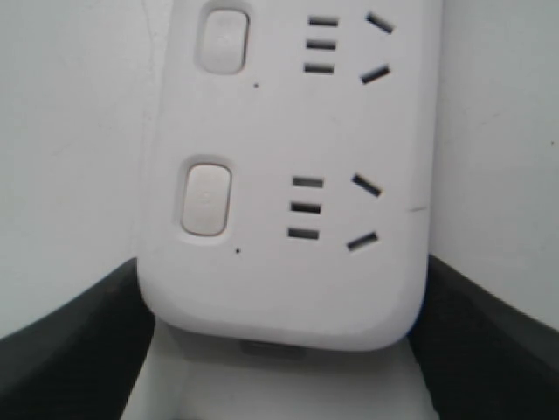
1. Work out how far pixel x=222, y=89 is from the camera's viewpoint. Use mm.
103
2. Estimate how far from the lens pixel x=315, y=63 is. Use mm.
103
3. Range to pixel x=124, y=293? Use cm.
9.5
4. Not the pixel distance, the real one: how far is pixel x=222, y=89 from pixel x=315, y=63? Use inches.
0.9
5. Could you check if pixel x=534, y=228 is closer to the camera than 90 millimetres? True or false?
false
